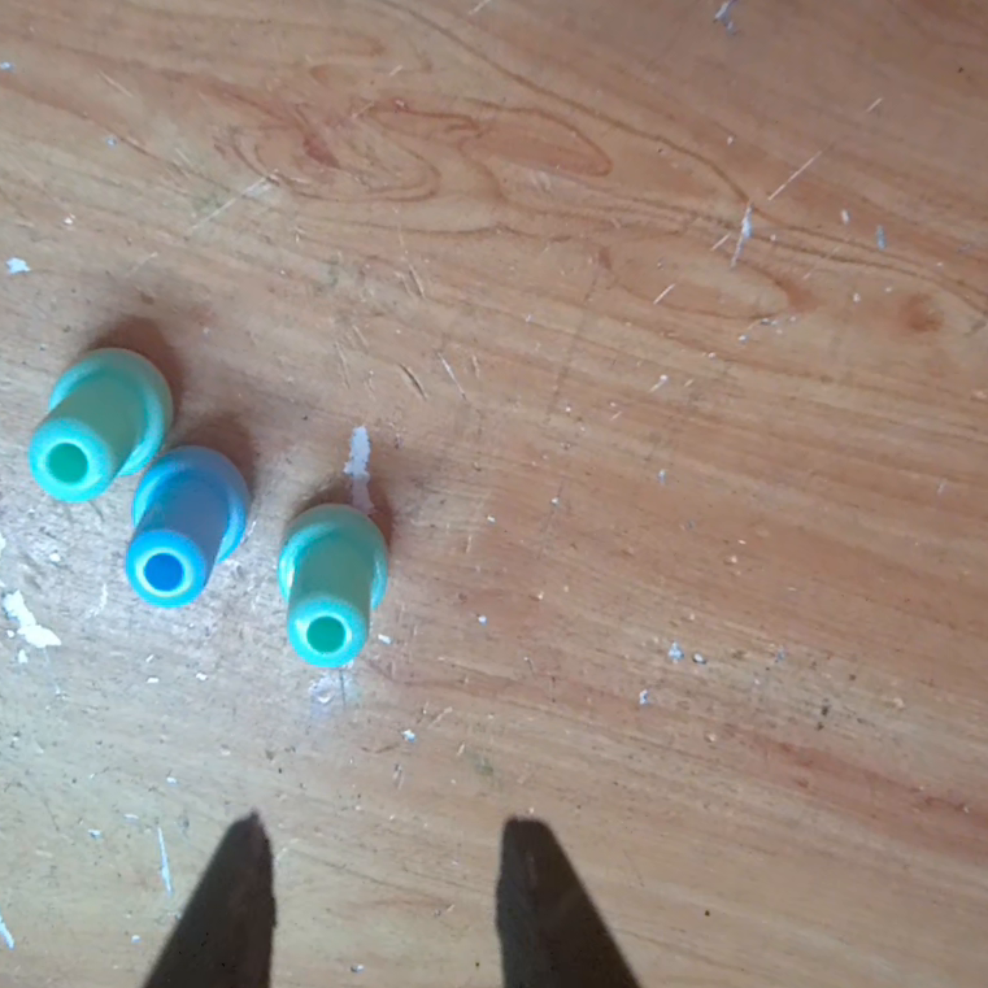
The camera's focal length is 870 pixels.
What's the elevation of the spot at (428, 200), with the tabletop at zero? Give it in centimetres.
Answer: approximately 0.0 cm
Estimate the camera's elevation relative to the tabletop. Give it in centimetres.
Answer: approximately 19.5 cm
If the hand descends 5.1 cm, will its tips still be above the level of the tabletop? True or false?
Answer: true
